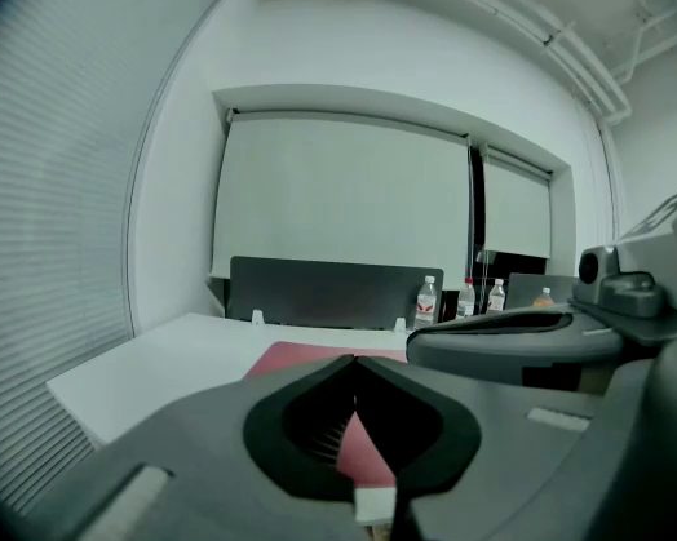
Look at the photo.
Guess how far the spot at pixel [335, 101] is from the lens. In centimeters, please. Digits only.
75.3

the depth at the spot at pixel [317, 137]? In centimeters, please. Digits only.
82.7

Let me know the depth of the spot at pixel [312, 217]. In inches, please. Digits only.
33.8

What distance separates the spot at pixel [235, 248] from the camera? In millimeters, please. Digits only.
864

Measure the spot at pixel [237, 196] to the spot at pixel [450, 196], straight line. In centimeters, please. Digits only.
105.2

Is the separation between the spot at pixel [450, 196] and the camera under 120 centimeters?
yes

